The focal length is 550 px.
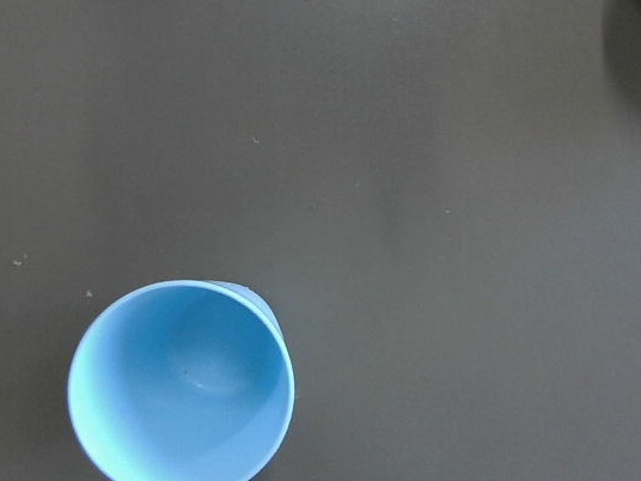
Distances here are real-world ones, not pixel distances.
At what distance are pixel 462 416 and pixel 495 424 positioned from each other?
1.7 centimetres

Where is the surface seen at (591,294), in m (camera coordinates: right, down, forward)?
(0.136, 0.027, 0.276)

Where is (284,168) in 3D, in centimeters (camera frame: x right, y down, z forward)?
(-1.8, -3.6, 27.3)

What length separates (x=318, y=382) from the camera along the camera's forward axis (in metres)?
0.28

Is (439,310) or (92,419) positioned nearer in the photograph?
(92,419)

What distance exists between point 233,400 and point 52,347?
93 mm

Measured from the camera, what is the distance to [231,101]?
27.1cm

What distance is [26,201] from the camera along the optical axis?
0.27 m

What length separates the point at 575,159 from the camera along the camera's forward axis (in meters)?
0.27

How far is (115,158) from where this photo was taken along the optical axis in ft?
0.89

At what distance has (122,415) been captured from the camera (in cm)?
21.5

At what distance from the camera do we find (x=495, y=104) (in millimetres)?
273

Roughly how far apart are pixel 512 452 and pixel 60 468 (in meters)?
0.22

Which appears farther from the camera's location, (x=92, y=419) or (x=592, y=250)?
(x=592, y=250)

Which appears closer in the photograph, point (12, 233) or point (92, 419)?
point (92, 419)

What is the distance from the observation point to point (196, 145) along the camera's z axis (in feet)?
0.89

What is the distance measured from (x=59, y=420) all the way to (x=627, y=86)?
32.7cm

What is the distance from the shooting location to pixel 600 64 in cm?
27.2

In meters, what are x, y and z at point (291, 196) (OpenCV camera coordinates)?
(-0.014, -0.022, 0.273)

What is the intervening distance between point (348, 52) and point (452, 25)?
5.4cm

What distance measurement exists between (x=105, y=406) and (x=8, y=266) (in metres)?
0.11
